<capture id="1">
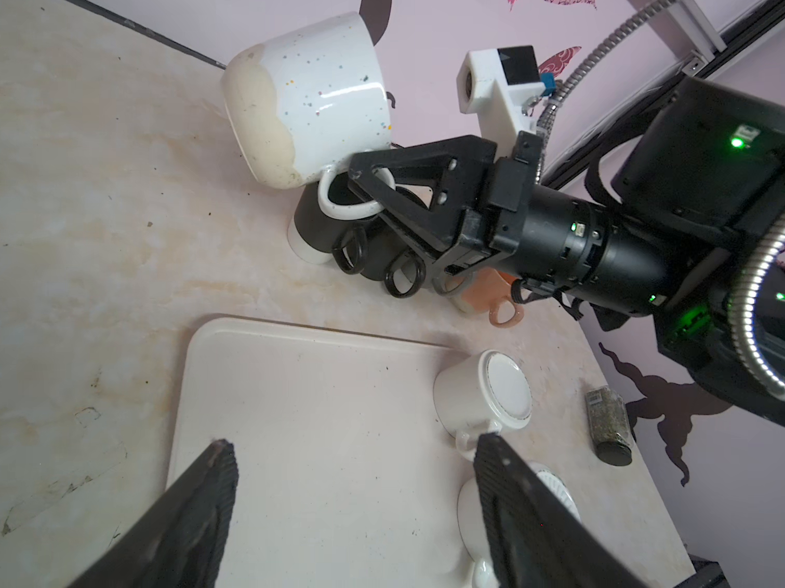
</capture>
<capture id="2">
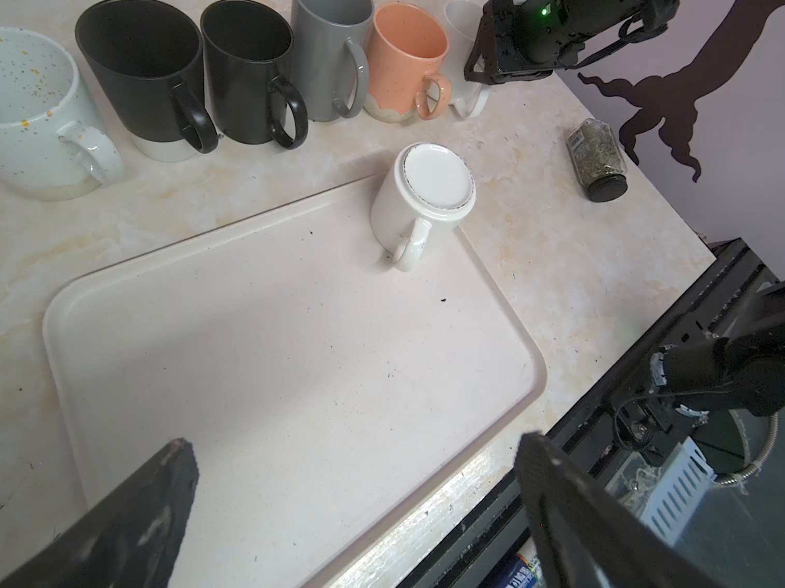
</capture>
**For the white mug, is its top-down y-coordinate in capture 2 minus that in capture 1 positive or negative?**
negative

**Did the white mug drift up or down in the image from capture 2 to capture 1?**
down

